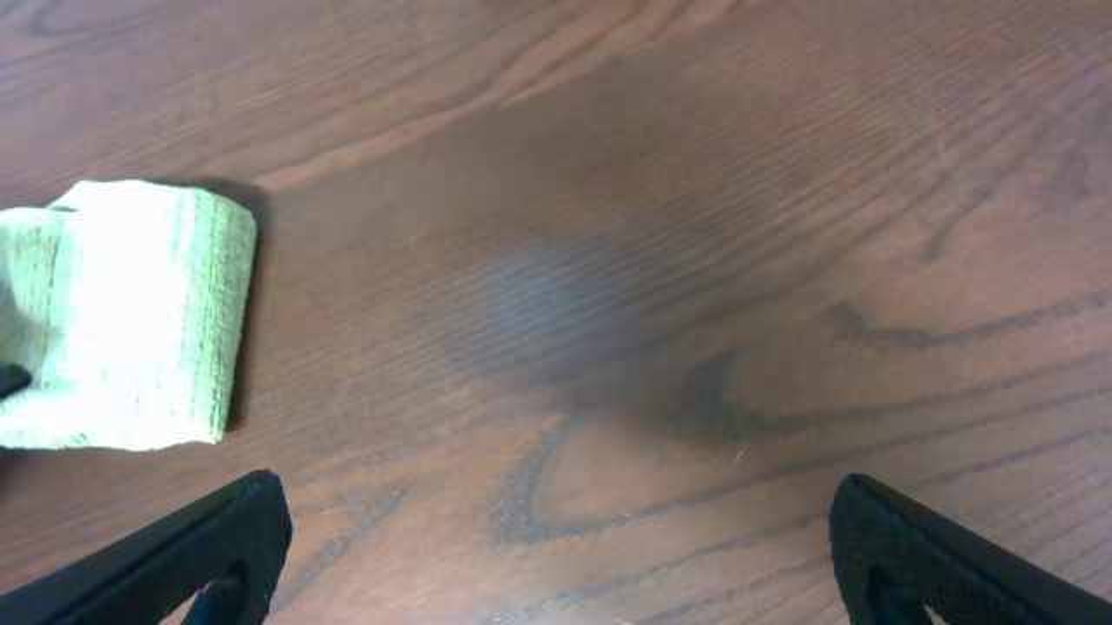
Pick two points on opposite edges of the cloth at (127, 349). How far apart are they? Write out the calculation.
Physical size ~ 13.5 cm
Opposite edges: (127, 181), (127, 448)
Size in pixels = 448 - 181 = 267 px
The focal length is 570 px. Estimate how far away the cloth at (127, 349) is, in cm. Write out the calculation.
Depth = focal length * physical size / size in pixels = 570 * 13.5 / 267 = 28.8 cm
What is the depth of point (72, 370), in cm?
26.4
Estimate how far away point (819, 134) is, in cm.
28.8
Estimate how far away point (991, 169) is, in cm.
26.8
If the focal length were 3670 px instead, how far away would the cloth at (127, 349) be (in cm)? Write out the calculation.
Depth = focal length * physical size / size in pixels = 3670 * 13.5 / 267 = 185.6 cm
